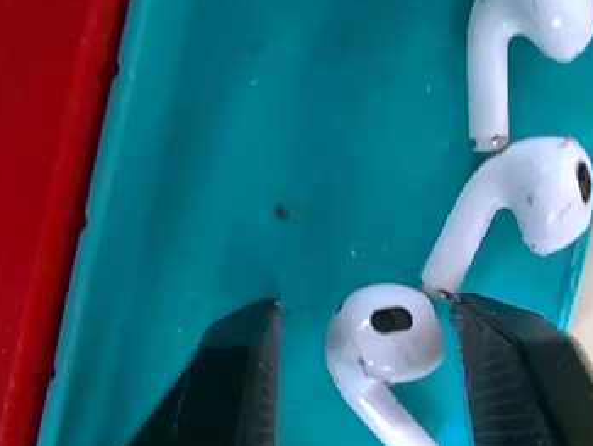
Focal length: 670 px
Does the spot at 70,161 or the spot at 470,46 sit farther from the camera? the spot at 470,46
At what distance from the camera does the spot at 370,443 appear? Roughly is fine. around 12 cm
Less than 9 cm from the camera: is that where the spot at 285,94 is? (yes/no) no
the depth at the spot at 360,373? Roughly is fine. around 11 cm
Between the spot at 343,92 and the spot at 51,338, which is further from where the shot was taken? the spot at 343,92
